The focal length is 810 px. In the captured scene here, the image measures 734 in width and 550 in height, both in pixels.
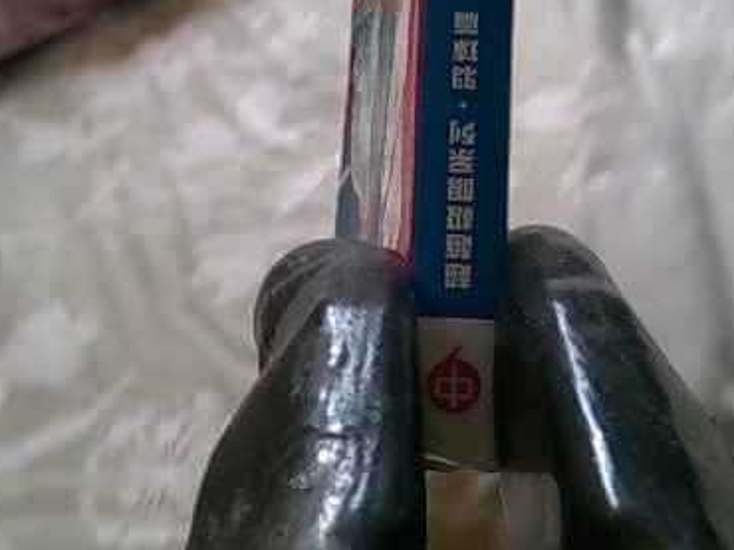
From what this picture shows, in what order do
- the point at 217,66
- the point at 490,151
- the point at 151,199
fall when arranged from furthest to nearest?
the point at 217,66 → the point at 151,199 → the point at 490,151

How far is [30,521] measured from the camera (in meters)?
0.28

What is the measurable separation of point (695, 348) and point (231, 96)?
0.28m

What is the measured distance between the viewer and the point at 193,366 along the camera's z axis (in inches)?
11.99

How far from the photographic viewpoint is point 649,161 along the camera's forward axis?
12.50 inches

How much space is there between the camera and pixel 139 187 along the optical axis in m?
0.39

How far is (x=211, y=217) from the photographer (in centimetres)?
36.1

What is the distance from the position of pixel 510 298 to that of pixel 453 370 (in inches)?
0.43

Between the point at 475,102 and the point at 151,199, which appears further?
the point at 151,199

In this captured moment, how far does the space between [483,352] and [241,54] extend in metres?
0.40

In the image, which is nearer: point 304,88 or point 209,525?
point 209,525

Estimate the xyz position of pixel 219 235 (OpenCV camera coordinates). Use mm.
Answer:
(-65, -17, 352)

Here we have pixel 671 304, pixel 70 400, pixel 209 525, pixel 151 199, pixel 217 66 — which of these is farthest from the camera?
pixel 217 66

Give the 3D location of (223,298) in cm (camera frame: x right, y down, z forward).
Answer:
(-5.9, 1.0, 32.5)

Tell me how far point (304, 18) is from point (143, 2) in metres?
0.12

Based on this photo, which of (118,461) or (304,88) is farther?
(304,88)

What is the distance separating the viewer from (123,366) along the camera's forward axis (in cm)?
31.2

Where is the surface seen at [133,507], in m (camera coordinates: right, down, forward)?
(-0.078, 0.077, 0.269)

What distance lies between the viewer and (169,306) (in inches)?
12.93

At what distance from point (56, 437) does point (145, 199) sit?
0.418 ft

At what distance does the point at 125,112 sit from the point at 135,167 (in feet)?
0.17

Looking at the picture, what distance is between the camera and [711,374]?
0.798 ft

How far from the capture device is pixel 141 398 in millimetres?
300
